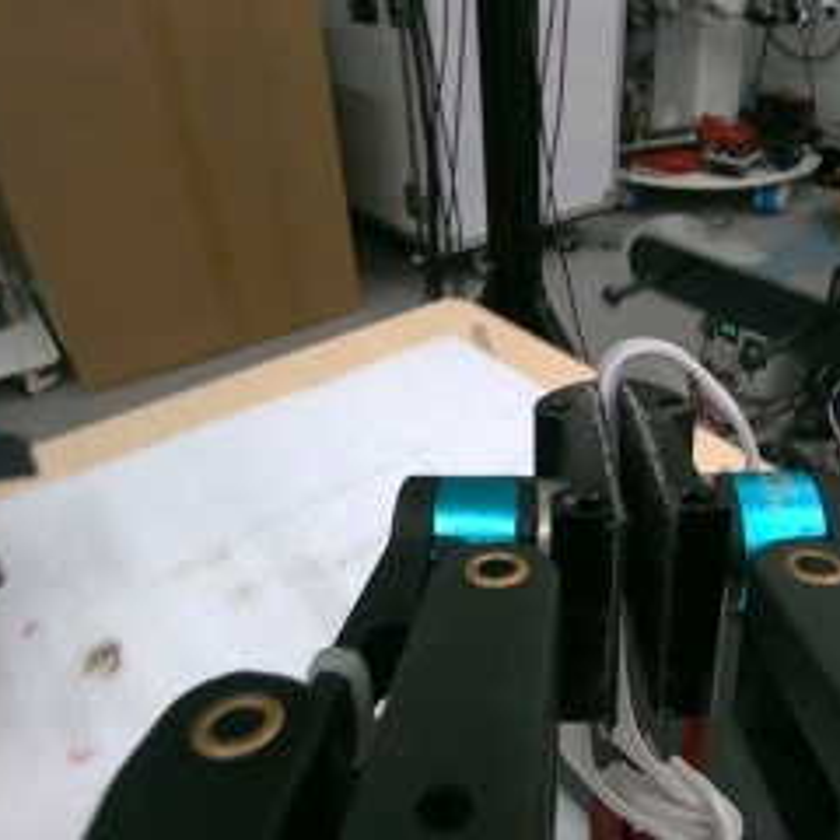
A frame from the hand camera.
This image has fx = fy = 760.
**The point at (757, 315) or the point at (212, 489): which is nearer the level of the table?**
The point at (212, 489).

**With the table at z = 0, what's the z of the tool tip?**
Around 24.5 cm.

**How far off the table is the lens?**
Around 31.1 cm.

